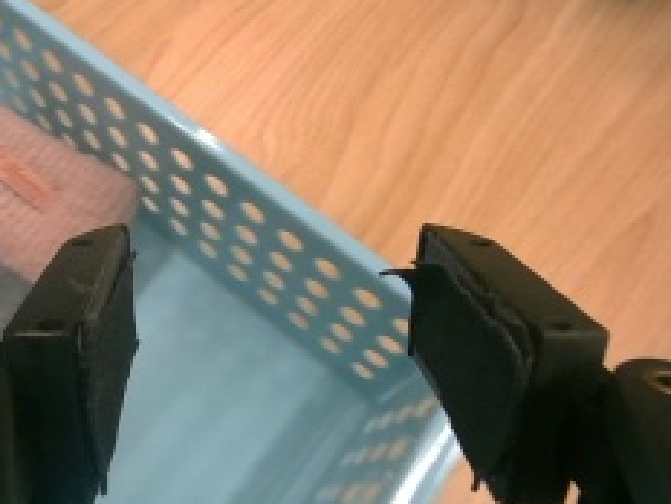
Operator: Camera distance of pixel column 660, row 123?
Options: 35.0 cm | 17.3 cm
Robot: 35.0 cm
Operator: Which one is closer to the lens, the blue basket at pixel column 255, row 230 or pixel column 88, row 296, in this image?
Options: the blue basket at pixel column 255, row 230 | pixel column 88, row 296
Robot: pixel column 88, row 296
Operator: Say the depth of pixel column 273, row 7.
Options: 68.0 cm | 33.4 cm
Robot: 33.4 cm
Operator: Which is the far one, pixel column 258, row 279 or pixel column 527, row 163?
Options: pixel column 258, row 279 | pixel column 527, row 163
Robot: pixel column 527, row 163
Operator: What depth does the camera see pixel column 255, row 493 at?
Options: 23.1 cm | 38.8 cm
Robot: 23.1 cm
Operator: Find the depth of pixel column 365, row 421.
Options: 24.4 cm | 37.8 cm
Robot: 24.4 cm
